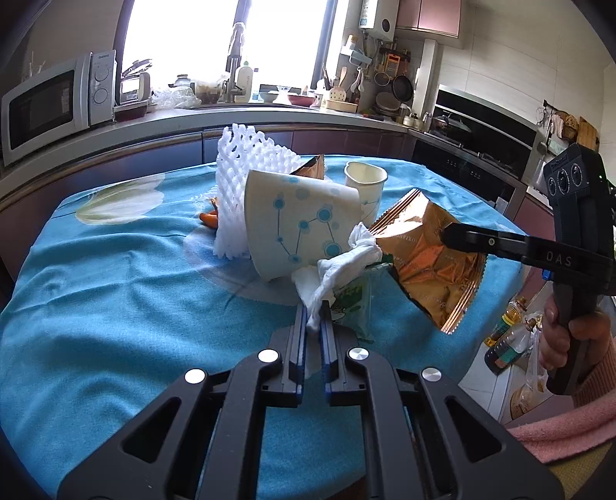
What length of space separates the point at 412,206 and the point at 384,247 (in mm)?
44

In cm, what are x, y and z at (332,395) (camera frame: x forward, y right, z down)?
(6.3, 0.7, 4.5)

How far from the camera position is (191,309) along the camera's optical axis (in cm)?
15.9

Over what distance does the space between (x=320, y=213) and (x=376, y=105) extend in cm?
208.8

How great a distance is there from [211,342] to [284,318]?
57 mm

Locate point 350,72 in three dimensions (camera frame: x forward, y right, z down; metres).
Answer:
(1.359, 0.289, -1.285)

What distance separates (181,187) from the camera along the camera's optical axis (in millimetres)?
314

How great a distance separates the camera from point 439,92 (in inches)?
56.17

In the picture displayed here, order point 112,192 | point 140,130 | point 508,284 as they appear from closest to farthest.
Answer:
point 508,284
point 112,192
point 140,130

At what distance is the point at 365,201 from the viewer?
23.2 centimetres

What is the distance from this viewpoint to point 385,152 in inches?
52.20

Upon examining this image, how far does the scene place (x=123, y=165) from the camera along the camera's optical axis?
16.84 inches

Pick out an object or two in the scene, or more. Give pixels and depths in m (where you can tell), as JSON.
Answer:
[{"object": "orange scrap", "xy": [210, 218], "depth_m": 0.239}, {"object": "upright cup", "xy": [366, 181]}, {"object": "green packet", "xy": [352, 300], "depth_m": 0.136}, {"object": "blue tablecloth", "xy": [116, 292], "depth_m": 0.149}, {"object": "white tissue", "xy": [347, 254], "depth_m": 0.131}, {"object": "tipped dotted paper cup", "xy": [300, 227], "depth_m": 0.147}]

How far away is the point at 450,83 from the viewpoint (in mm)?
1350

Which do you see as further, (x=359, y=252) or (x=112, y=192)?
(x=112, y=192)

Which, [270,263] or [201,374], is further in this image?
[270,263]

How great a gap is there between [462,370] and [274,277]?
171 millimetres

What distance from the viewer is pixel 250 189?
0.142m
